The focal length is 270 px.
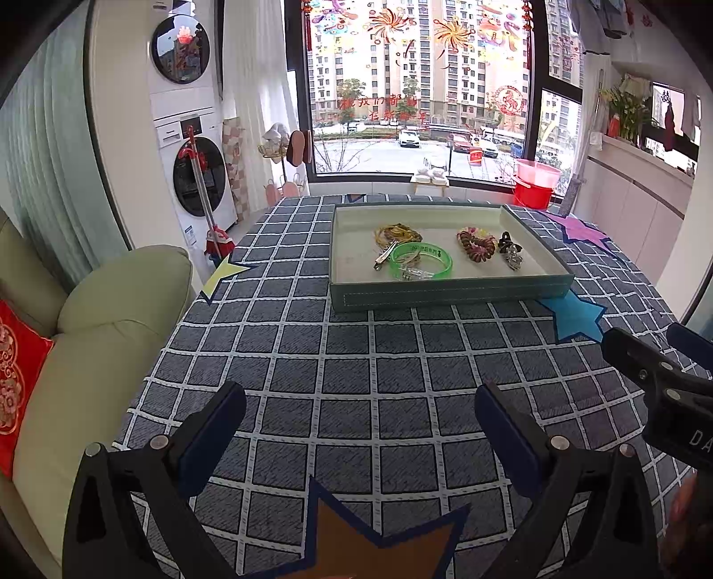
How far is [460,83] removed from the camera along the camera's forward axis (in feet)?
4.644

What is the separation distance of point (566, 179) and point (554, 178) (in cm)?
43.2

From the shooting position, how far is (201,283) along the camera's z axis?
109.1cm

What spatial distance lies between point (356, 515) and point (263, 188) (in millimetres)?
2061

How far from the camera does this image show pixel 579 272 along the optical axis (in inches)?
12.46

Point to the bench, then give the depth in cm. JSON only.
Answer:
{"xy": [421, 189], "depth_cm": 183.6}

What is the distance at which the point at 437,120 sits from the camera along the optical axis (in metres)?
1.648

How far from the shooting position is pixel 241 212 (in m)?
1.801

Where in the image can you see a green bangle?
(421, 263)

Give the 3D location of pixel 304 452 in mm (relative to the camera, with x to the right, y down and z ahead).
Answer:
(-37, 101, 166)

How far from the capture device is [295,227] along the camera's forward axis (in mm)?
424

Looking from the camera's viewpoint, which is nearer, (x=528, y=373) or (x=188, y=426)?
(x=188, y=426)

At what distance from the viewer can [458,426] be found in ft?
0.575

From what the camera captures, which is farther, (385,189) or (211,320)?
(385,189)

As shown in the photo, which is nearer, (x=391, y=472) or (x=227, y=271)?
(x=391, y=472)

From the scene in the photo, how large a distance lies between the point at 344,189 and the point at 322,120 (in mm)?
591

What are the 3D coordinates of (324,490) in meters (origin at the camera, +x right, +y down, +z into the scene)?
(-0.022, 0.118, 0.145)

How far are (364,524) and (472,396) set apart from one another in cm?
12.4

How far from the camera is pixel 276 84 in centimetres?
141.6
